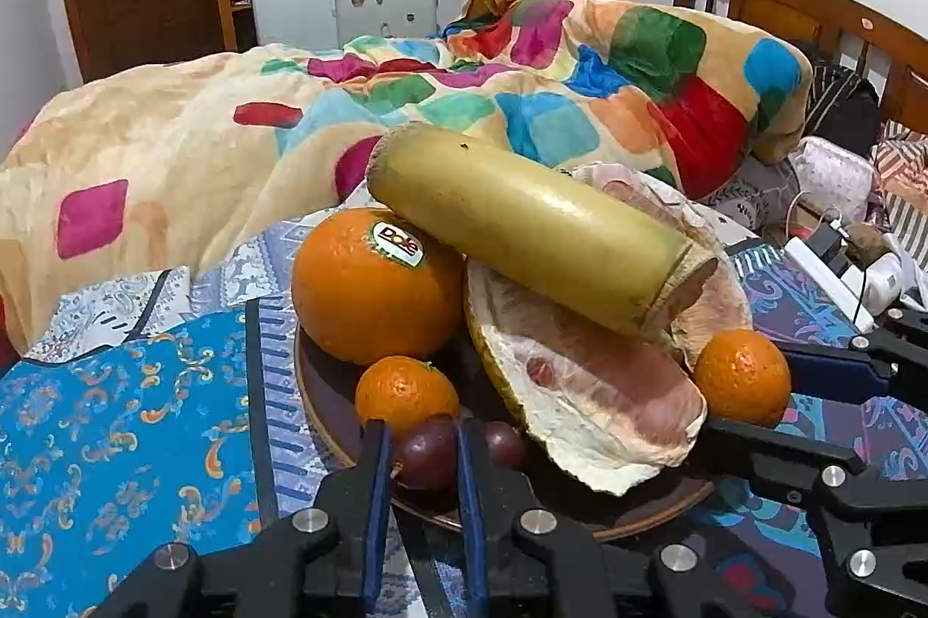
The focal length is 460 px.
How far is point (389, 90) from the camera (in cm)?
55.7
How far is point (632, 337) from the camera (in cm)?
12.9
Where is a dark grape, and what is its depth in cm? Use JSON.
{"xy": [426, 451], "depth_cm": 11.4}
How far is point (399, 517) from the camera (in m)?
0.14
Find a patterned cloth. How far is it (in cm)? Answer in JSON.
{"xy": [90, 433], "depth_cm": 16.2}
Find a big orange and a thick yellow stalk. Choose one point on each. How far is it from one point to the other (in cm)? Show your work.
Big orange: pixel (373, 283), depth: about 14.1 cm
Thick yellow stalk: pixel (538, 231), depth: about 12.1 cm
Offset across the image: about 4.9 cm
Depth offset = 14.1 - 12.1 = 2.0 cm
Straight-line distance = sqrt(offset across the image^2 + depth offset^2) = sqrt(4.9^2 + 2.0^2) = 5.3 cm
